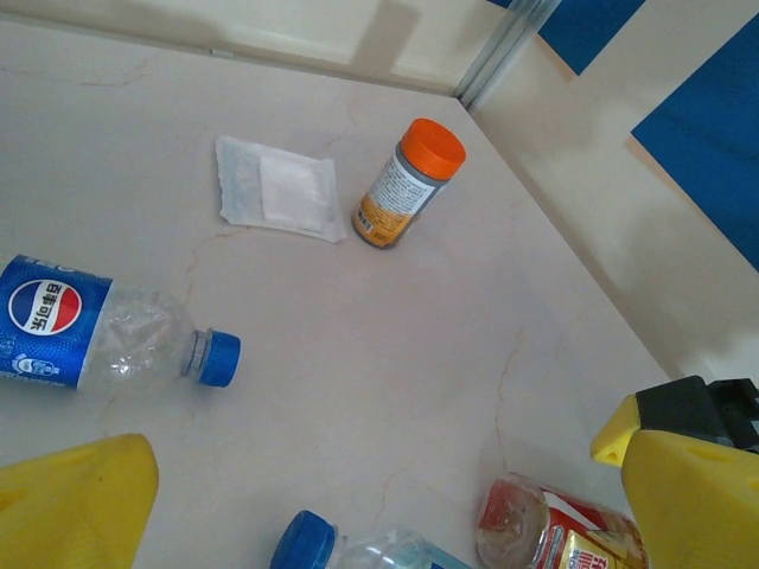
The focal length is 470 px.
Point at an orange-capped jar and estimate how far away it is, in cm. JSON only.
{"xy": [409, 184], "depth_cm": 36.8}
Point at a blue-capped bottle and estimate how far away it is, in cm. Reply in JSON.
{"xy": [344, 551], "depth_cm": 22.0}
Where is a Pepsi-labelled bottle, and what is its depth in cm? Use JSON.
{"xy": [83, 338], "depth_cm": 20.9}
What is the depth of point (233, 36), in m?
0.506
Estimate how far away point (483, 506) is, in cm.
31.4
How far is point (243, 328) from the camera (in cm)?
31.1
